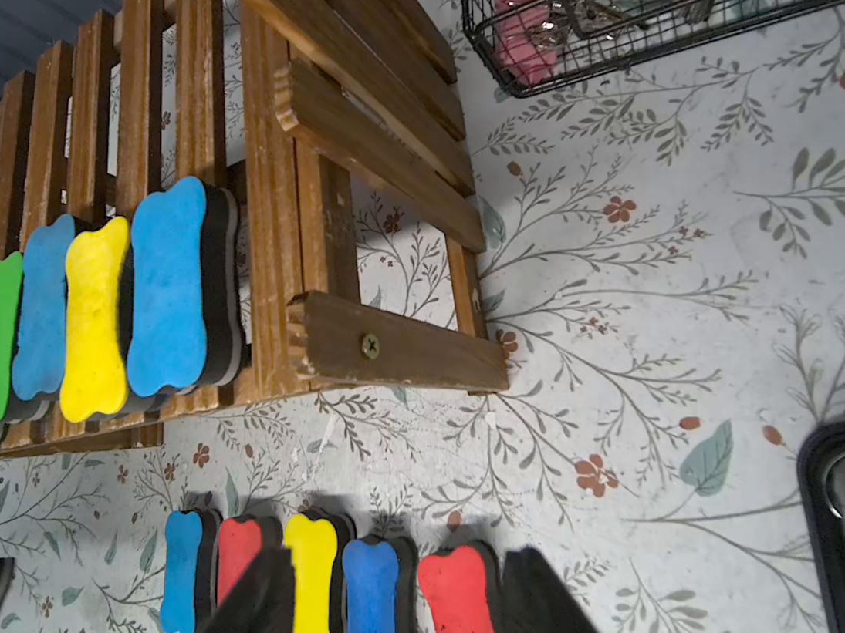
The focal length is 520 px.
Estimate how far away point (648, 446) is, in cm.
25.1
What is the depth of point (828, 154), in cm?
23.9
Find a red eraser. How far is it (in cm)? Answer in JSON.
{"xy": [458, 574], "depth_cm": 26.3}
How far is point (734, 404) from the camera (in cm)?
23.8
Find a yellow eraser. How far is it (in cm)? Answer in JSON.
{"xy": [93, 392], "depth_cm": 19.3}
